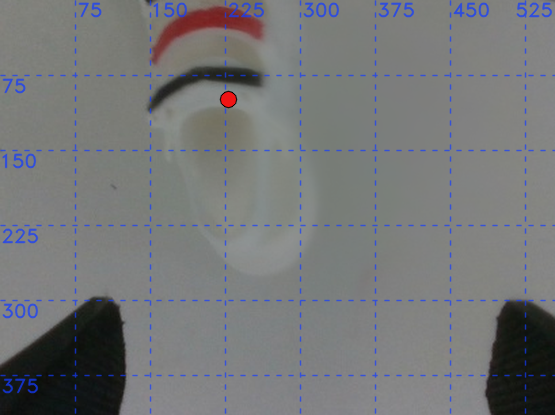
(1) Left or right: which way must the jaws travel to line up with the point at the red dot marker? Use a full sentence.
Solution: Measured against the claw, the point at the red dot marker lies left.
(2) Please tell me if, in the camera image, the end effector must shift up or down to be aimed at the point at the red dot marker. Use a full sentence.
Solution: To point right at the point at the red dot marker, the image-frame shift for the gripper is up.
